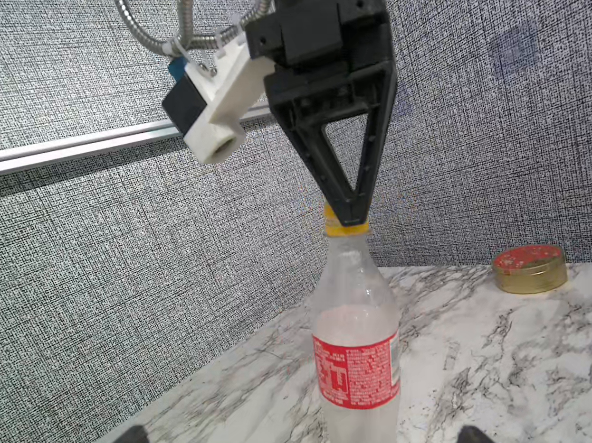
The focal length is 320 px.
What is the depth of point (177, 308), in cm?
69.5
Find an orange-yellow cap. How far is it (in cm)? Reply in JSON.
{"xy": [335, 229], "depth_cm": 20.2}
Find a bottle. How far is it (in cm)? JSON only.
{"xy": [354, 307], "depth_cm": 20.1}
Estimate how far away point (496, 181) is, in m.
0.615
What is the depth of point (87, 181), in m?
0.601
